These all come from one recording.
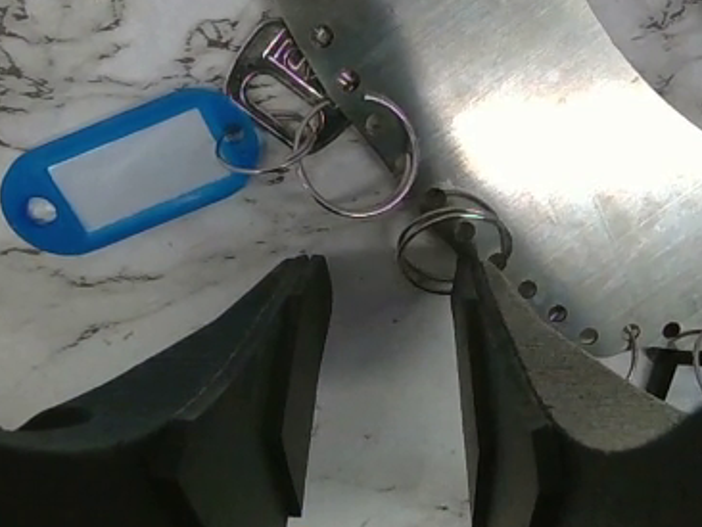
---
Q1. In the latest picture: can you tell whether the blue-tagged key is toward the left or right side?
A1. left

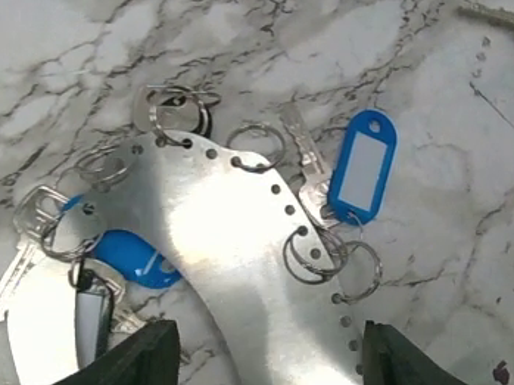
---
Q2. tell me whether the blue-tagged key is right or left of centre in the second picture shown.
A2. right

